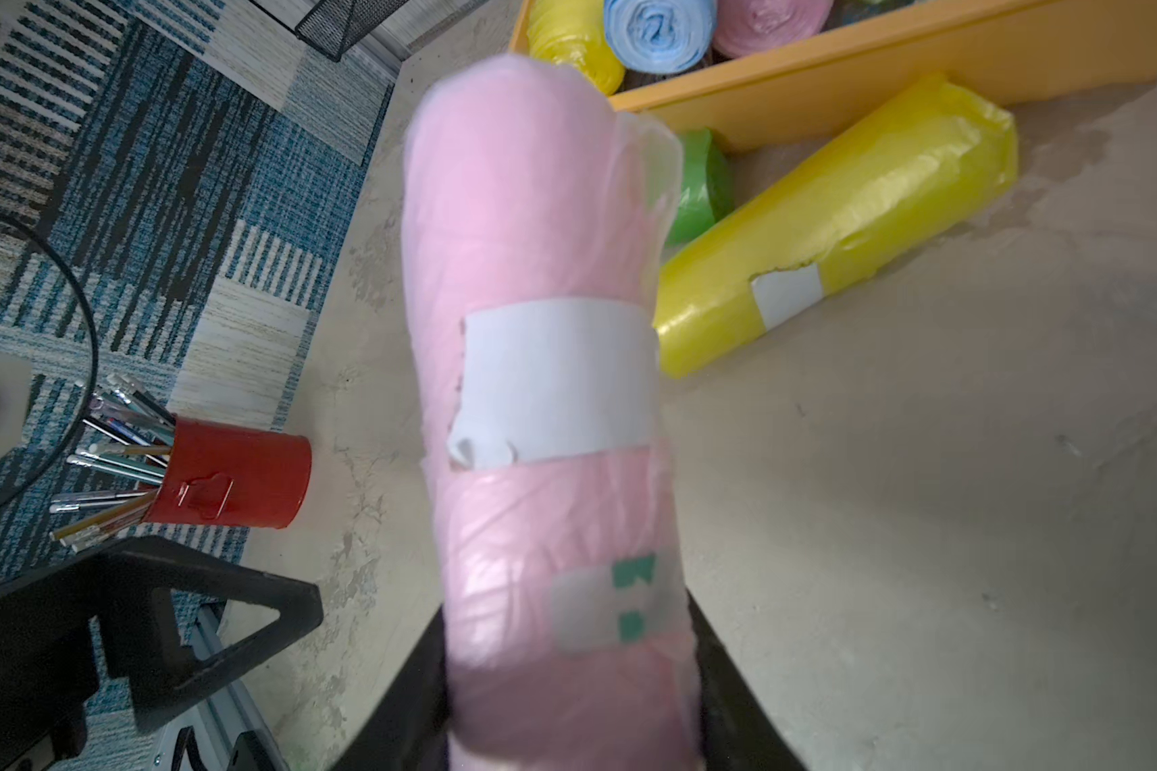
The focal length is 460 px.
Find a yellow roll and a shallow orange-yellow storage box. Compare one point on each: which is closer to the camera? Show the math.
Yellow roll: pixel (921, 165), depth ≈ 15.7 cm
Shallow orange-yellow storage box: pixel (1066, 26), depth ≈ 13.3 cm
Comparison: 13.3 < 15.7
Closer to the camera: shallow orange-yellow storage box
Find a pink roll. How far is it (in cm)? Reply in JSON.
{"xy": [543, 181], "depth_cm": 7.5}
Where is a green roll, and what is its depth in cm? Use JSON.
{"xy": [705, 184], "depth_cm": 21.8}
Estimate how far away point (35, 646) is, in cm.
15.0
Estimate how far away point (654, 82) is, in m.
0.21
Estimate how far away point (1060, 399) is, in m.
0.15
